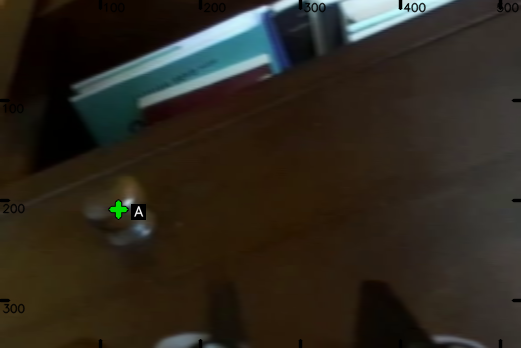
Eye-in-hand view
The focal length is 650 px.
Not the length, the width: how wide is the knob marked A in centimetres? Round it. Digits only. 2
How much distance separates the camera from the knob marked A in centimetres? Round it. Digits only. 26
